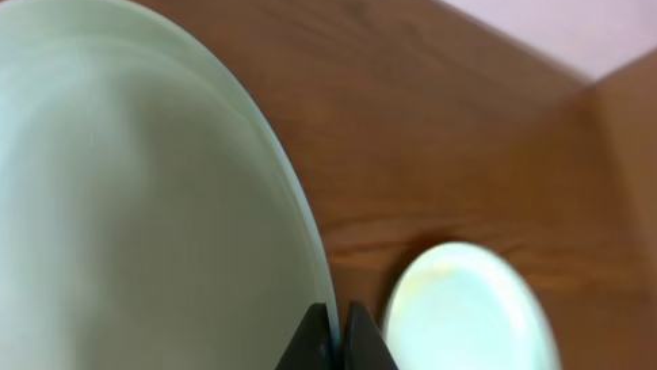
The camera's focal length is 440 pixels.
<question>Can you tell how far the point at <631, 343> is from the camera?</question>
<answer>About 49.9 centimeters</answer>
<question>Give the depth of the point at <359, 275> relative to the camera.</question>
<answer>About 34.2 centimeters</answer>
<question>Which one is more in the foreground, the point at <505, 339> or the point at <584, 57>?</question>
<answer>The point at <505, 339></answer>
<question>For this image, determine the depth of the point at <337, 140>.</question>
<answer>About 38.1 centimeters</answer>
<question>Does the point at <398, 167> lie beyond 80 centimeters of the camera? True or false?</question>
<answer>False</answer>
